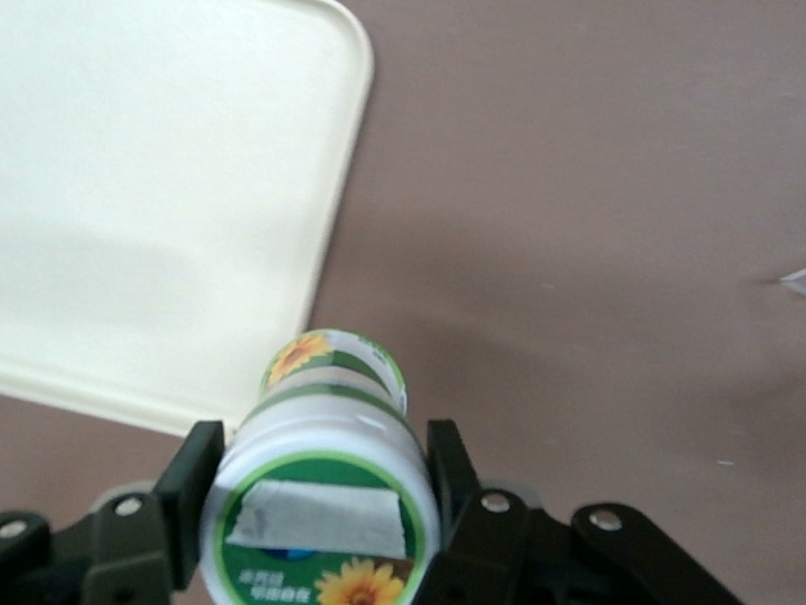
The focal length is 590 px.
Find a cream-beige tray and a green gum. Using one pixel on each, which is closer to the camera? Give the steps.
Cream-beige tray: at (82, 175), depth: about 33.3 cm
Green gum: at (323, 484), depth: about 12.3 cm
Comparison: 12.3 < 33.3
Closer: green gum
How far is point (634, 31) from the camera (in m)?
0.320
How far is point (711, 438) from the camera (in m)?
0.379
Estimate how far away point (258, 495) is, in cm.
12.3
